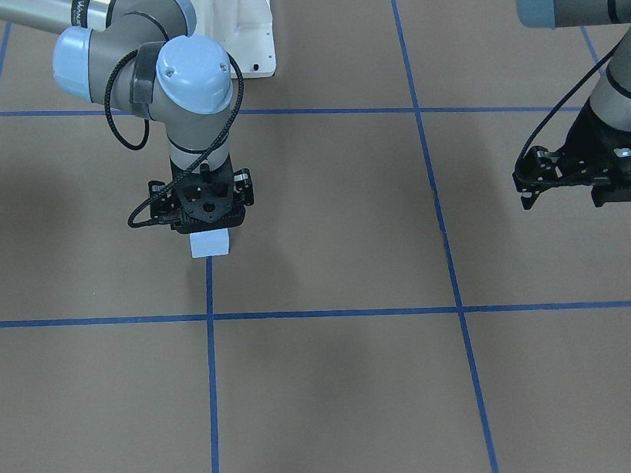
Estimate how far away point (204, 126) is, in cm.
57.2
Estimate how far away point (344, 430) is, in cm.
77.6
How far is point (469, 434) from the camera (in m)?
0.778
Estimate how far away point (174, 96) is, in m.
0.539
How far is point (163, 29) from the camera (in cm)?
62.9
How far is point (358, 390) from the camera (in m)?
0.801
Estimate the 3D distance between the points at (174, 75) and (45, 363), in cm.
48.6
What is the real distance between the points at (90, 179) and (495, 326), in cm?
71.5
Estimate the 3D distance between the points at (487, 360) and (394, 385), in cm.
15.6
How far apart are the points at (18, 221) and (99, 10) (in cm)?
38.9
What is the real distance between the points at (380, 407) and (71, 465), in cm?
44.8
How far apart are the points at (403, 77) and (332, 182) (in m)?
0.292
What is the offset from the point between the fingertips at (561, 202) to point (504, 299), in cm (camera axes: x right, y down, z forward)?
0.4, 14.5, 16.4
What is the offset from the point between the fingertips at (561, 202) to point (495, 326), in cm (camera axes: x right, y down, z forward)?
-2.2, 18.4, 14.0
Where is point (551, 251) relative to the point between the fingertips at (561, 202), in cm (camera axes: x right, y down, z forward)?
10.4, 6.6, 20.4
